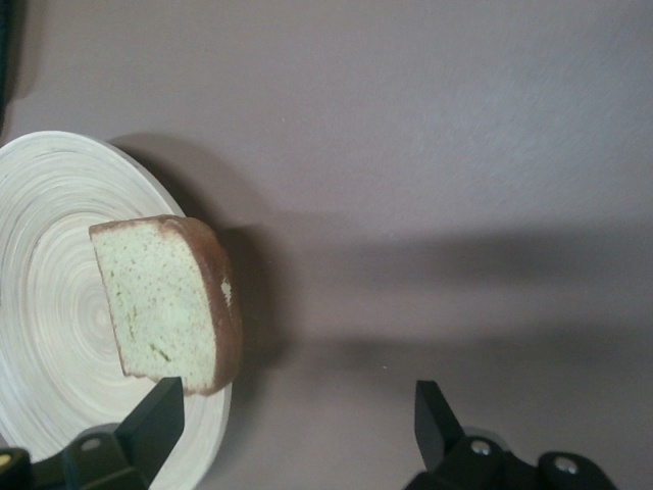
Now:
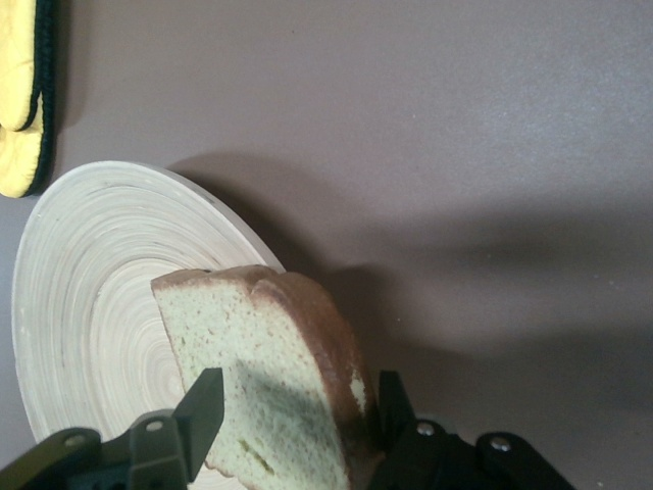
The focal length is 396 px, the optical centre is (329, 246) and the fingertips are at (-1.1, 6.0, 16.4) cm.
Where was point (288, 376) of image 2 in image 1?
[183, 283]
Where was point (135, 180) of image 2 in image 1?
[78, 147]
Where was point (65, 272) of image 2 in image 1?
[9, 222]
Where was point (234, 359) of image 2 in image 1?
[148, 279]
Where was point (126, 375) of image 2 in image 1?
[59, 312]
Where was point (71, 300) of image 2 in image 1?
[13, 247]
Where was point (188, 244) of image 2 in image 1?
[118, 200]
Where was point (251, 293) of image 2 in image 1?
[161, 228]
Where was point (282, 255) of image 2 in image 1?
[190, 212]
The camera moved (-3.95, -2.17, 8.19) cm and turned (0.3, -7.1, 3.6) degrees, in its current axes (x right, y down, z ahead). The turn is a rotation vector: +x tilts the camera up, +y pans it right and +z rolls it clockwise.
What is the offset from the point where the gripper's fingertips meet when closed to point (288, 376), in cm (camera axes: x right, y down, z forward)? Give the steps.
Match in image 1: (183, 283)
Lens distortion: small
Corrected for the turn = (183, 283) rotated by (-0.3, 7.1, -3.6) degrees = (239, 291)
Parallax in y = 291 − 376 = -85 px
Pixels from centre = 291 − 246 = 45 px
Depth = (focal length × move down − pixels from centre × move ahead) / parallax = (396 × (-2.17) − 45 × 8.19) / (-85) = (-859.32 − 368.55) / (-85) = -1227.87 / (-85) = 14.4 cm
Right of the camera = (x − centre x) × depth / focal length = (288 − 329) × 14.4 / 396 = -1.5 cm
Down from the camera = (y − centre y) × depth / focal length = (376 − 246) × 14.4 / 396 = 4.7 cm
Offset = (right, down, depth) − fingertips = (-1.5, 4.7, 14.4) − (-1.1, 6.0, 16.4) = (-0.4, -1.3, -2.0) cm
Between the fingers? maybe
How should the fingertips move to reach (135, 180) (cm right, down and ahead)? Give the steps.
Match in image 1: (78, 147)
Lens distortion: small
Corrected for the turn = (78, 147) rotated by (-0.3, 7.1, -3.6) degrees = (137, 169)
Parallax in y = 169 − 180 = -11 px
Pixels from centre = 169 − 246 = -77 px
Depth = (focal length × move down − pixels from centre × move ahead) / parallax = (396 × (-2.17) − (-77) × 8.19) / (-11) = (-859.32 − (-630.63)) / (-11) = -228.69 / (-11) = 20.8 cm
Right of the camera = (x − centre x) × depth / focal length = (135 − 329) × 20.8 / 396 = -10.2 cm
Down from the camera = (y − centre y) × depth / focal length = (180 − 246) × 20.8 / 396 = -3.5 cm
Offset = (right, down, depth) − fingertips = (-10.2, -3.5, 20.8) − (-1.1, 6.0, 16.4) = (-9.1, -9.5, 4.4) cm
Between the fingers? no
